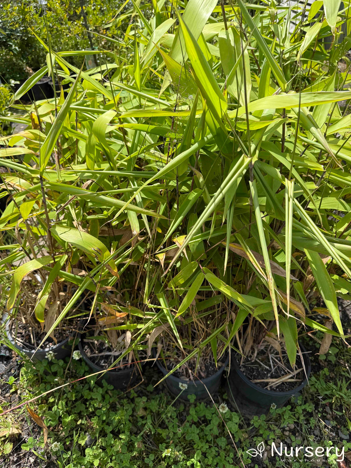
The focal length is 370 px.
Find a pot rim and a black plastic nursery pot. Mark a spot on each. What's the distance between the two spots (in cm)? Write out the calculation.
Pot rim: at (274, 391), depth ≈ 95.0 cm
Black plastic nursery pot: at (256, 392), depth ≈ 96.0 cm
Difference in the image plane ≈ 4.3 cm
Depth difference = 96.0 − 95.0 = 1.0 cm
Distance = √(difference in the image plane² + depth difference²) = √(4.3² + 1.0²) = 4.4 cm
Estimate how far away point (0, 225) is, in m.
0.860
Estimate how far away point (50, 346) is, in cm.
102.5
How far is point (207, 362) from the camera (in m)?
0.997
